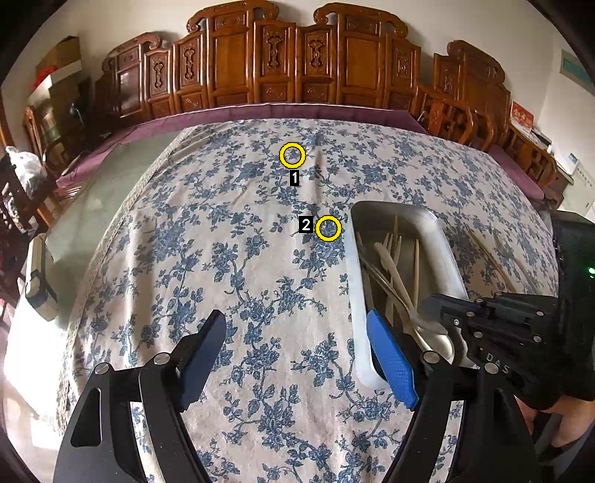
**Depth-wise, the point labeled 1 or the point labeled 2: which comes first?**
the point labeled 2

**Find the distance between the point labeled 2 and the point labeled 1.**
21.1 centimeters

